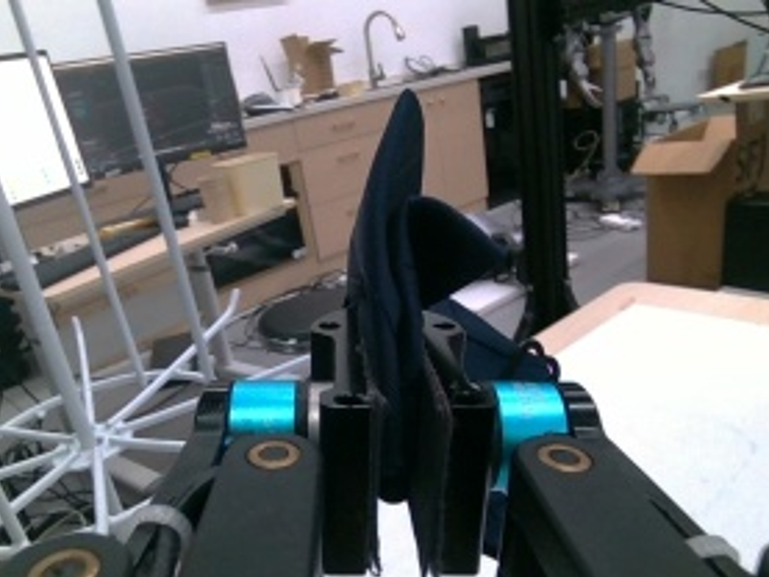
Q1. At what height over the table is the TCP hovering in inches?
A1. approximately 9.7 inches

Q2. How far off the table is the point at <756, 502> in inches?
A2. approximately 0.0 inches

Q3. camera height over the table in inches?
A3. approximately 11.7 inches

